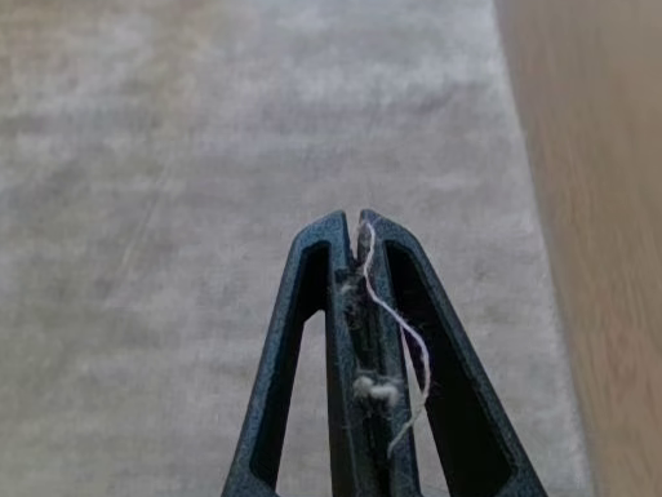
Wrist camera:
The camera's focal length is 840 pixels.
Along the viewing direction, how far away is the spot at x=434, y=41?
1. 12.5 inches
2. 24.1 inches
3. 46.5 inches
3
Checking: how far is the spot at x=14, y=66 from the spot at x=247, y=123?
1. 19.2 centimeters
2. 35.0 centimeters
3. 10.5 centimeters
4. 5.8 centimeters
2
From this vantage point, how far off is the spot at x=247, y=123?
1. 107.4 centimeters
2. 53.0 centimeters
1
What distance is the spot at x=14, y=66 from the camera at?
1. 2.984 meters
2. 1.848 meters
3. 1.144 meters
3
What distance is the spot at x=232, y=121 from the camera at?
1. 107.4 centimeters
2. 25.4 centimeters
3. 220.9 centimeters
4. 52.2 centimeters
1
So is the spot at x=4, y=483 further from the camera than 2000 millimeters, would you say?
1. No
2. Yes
1
